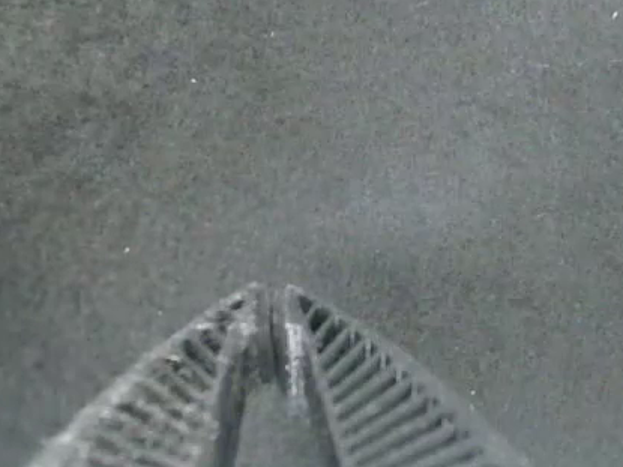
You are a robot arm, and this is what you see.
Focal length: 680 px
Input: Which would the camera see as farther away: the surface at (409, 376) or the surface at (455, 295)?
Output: The surface at (455, 295)
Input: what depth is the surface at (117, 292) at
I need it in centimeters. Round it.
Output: About 16 centimetres
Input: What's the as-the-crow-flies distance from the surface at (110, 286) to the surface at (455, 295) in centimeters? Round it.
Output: About 8 centimetres
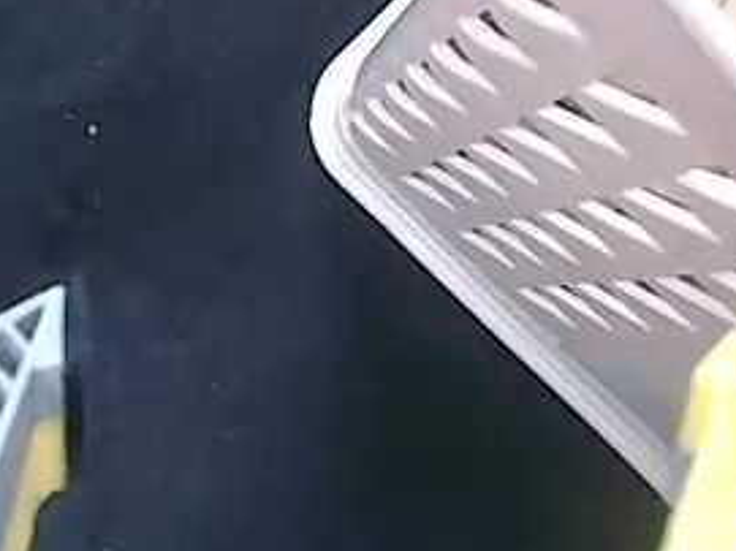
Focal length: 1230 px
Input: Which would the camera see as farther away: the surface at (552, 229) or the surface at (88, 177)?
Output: The surface at (88, 177)
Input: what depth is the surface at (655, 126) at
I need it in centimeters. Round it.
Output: About 16 centimetres
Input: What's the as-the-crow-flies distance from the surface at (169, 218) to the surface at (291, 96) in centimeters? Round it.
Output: About 4 centimetres
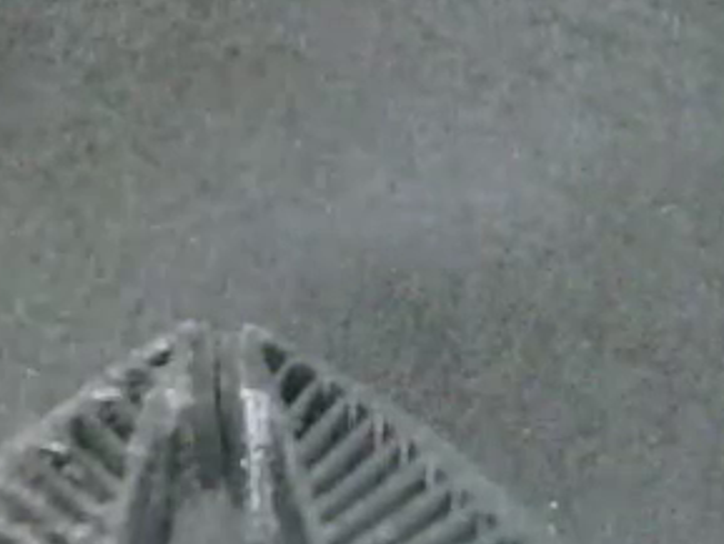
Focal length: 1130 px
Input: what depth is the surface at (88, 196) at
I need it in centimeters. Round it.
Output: About 16 centimetres
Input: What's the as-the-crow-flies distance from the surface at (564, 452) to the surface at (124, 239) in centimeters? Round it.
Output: About 7 centimetres
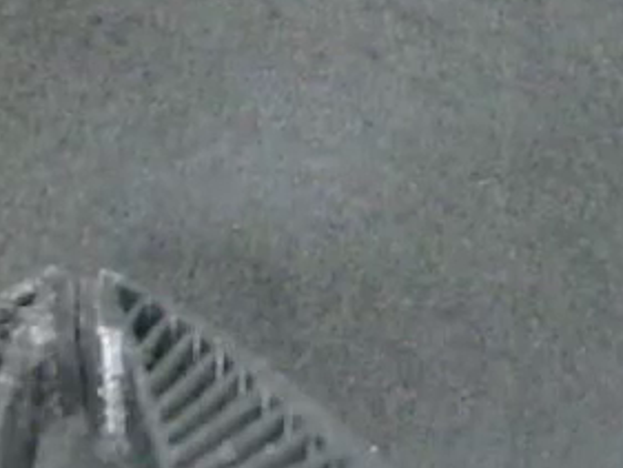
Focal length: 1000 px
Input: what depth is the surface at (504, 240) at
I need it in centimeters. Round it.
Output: About 18 centimetres
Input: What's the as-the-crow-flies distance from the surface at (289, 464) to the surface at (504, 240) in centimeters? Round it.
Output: About 9 centimetres
